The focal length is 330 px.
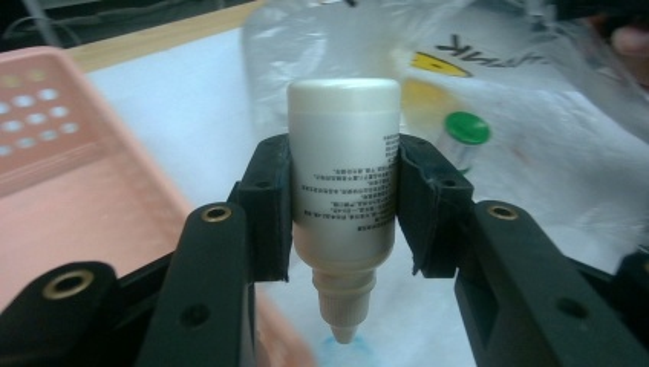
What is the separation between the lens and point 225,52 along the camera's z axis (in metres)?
0.41

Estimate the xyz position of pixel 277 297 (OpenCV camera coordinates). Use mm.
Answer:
(-32, 76, 222)

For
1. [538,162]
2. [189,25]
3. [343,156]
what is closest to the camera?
[343,156]

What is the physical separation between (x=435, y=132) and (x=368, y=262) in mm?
283

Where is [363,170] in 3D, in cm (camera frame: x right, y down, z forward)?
(0.9, -0.3, 7.9)

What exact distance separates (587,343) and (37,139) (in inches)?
13.34

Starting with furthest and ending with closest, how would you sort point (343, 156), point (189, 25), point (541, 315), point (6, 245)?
point (189, 25) > point (6, 245) > point (343, 156) > point (541, 315)

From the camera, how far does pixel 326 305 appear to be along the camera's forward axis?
9.9 cm

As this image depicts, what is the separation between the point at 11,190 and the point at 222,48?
10.29 inches

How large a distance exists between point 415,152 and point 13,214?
0.29 meters

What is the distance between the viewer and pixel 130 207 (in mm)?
250

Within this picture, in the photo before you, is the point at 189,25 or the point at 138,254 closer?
the point at 138,254

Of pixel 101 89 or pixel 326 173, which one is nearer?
pixel 326 173

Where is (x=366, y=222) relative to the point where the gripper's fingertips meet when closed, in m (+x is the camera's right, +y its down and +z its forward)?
(0.006, 0.015, -0.021)

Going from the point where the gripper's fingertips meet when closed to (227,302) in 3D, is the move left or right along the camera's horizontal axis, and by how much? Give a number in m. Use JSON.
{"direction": "left", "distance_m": 0.019}

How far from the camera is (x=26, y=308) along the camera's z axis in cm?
5.0

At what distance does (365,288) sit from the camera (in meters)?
0.10

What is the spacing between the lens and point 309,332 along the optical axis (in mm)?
210

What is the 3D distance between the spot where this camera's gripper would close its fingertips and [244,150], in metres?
0.21

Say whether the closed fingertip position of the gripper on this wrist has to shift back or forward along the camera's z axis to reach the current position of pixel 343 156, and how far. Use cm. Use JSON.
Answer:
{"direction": "back", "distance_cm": 3.0}

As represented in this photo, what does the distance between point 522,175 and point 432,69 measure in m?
0.17

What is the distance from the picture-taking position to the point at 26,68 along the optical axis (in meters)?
0.23

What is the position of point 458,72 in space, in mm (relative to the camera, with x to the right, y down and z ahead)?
(166, -139, 411)

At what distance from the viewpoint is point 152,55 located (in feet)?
1.27

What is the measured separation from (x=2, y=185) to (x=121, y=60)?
0.21 m

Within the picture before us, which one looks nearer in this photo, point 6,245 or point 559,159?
point 6,245

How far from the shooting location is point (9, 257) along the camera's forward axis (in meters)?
0.22
